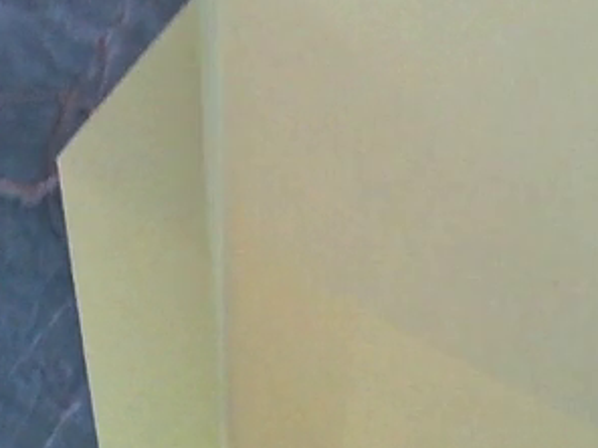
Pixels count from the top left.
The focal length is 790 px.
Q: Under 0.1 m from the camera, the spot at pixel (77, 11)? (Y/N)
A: N
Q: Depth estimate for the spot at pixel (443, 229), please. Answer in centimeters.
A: about 11.8 cm
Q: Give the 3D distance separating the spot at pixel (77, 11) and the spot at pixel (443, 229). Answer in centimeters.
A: about 7.8 cm
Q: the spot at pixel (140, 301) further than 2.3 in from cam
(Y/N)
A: Y
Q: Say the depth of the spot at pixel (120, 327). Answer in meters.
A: about 0.116 m
